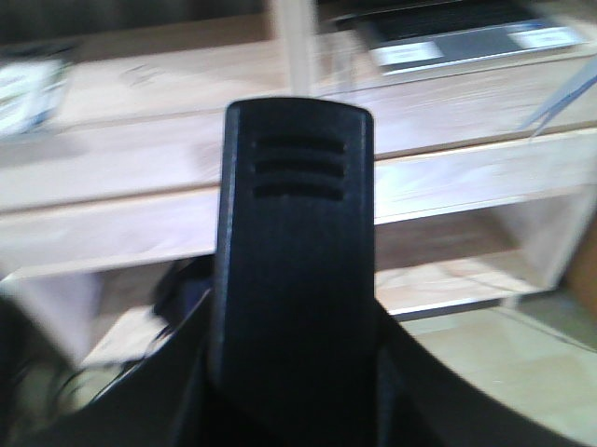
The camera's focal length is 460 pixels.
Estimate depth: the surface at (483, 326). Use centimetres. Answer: Approximately 109 centimetres.
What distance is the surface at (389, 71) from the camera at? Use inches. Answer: I'd estimate 26 inches.
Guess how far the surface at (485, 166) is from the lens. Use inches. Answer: 33 inches, roughly.
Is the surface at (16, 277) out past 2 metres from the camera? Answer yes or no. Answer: No.
